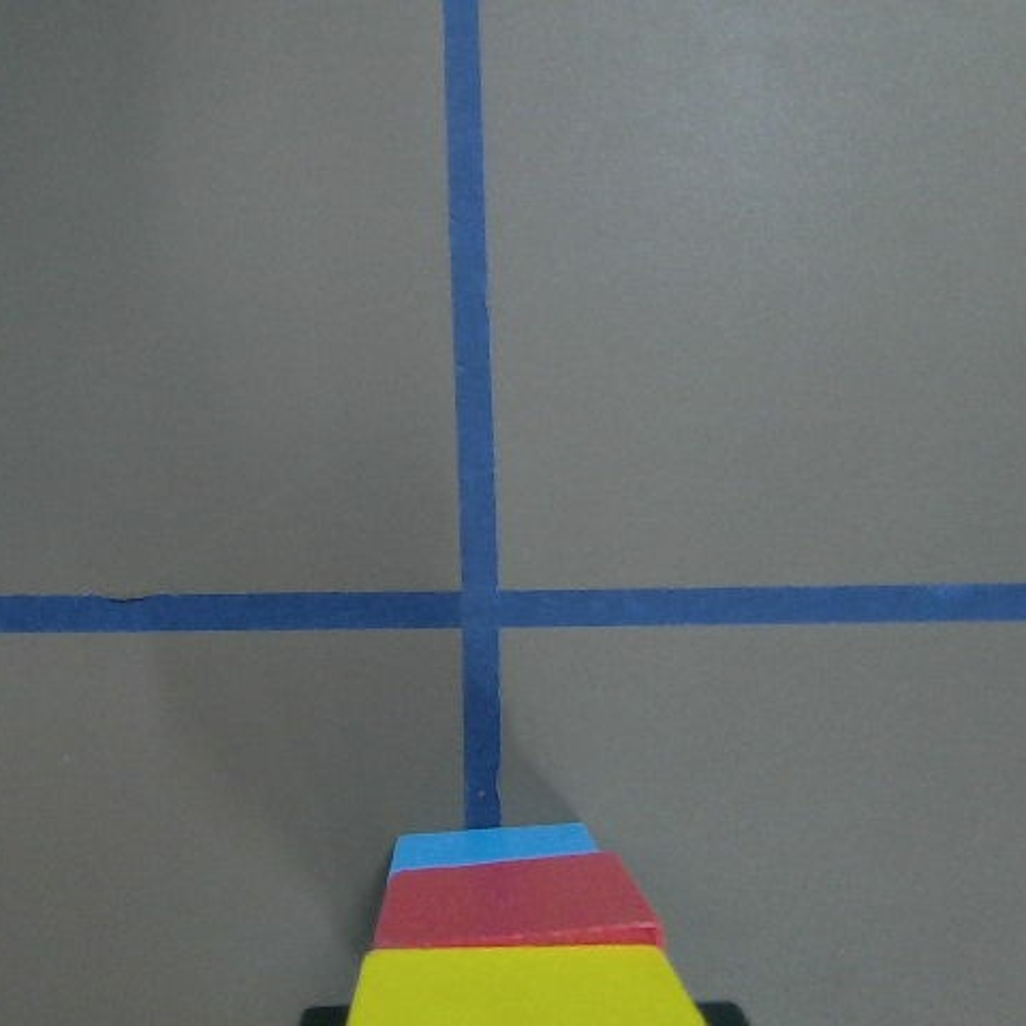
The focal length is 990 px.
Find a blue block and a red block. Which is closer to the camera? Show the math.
Blue block: at (563, 838), depth ≈ 25.2 cm
Red block: at (567, 898), depth ≈ 20.4 cm
Comparison: 20.4 < 25.2
Closer: red block
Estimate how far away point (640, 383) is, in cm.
26.9
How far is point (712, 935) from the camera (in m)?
0.263
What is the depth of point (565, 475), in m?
0.268
